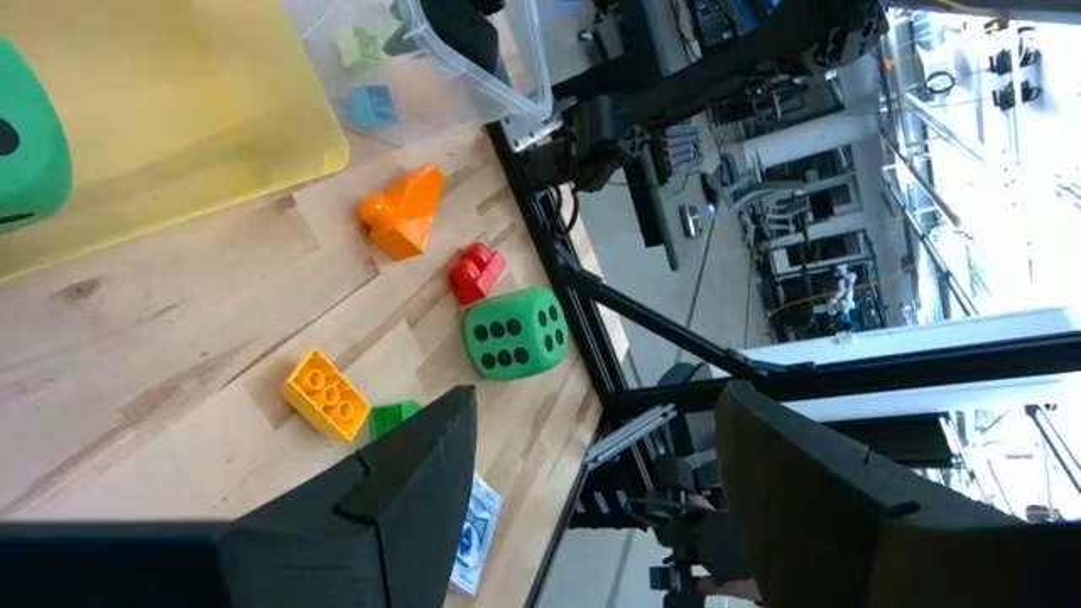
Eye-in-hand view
In this picture, how far from the camera is the green block near x=36, y=157? Use centimeters.
Roughly 20.5 cm.
What's the span of the yellow block near x=321, y=394 along its longest direction? Use centimeters.
Roughly 6.1 cm.
Quick one: depth of the green die near x=516, y=323? Use centimeters.
Roughly 52.4 cm.
What width must the gripper clear to close on the green die near x=516, y=323? Use centimeters.
Roughly 10.2 cm.
